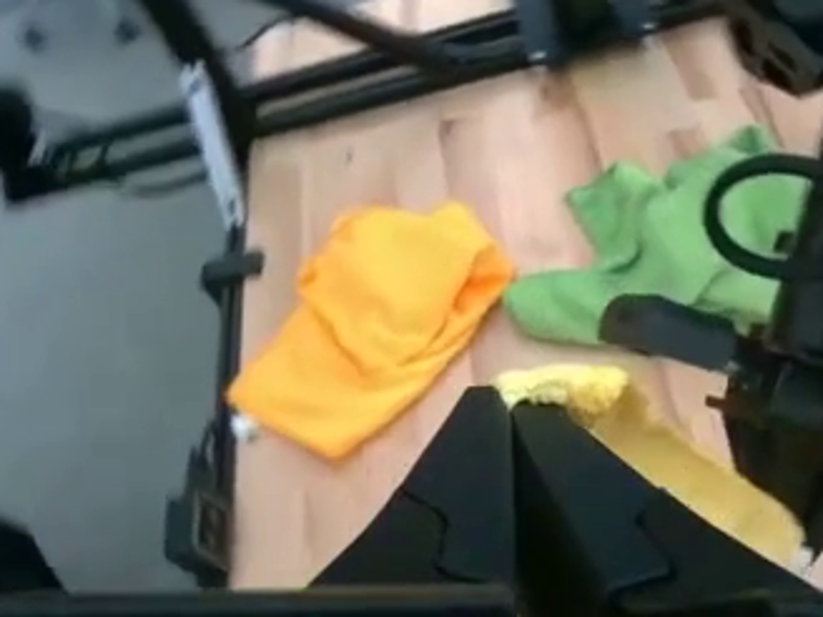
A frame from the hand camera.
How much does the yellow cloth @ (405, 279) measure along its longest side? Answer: 23.9 centimetres
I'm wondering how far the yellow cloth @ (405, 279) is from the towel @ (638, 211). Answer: 19.4 centimetres
